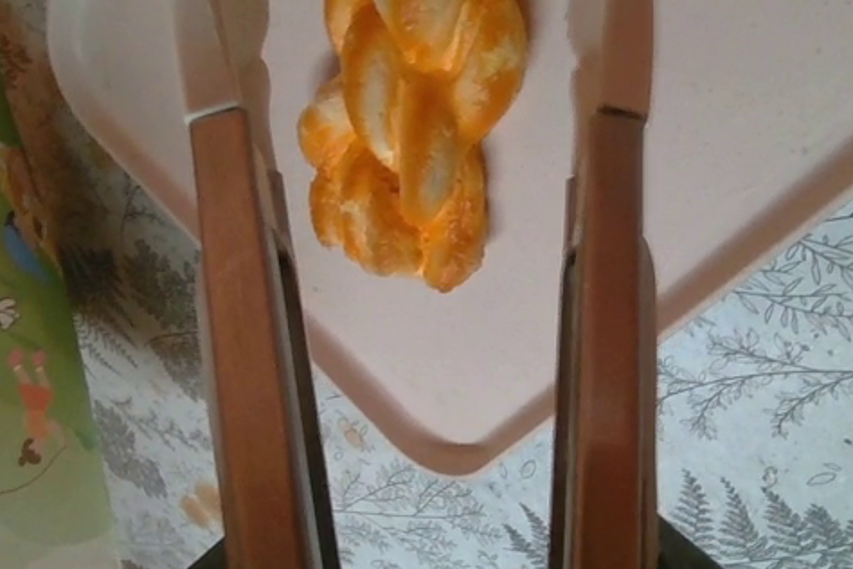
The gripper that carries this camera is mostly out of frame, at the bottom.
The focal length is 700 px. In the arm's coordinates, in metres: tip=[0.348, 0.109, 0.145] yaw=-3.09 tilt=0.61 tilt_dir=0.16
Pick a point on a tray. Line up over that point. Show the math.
Tray: at (834, 4)
Going straight down, the gripper lands at: (724, 219)
Offset right in the picture ≈ 0.014 m
Offset up in the picture ≈ 0.054 m
Picture right, in the arm's axes = (cos(yaw), sin(yaw)) = (cos(-3.09), sin(-3.09)) = (-0.999, -0.052)
Picture up, in the arm's axes = (-sin(yaw), cos(yaw)) = (0.052, -0.999)
Move = offset right × picture right + offset up × picture up = 0.014 × (-0.999, -0.052) + 0.054 × (0.052, -0.999) = (-0.011, -0.055) m
Goal = tip + move = (0.348, 0.109) + (-0.011, -0.055) = (0.337, 0.054) m
Length of the move = √((-0.011)² + (-0.055)²) = 0.056 m
Lined up to begin with (within 0.02 m)? 0.056 ≥ 0.02, so no
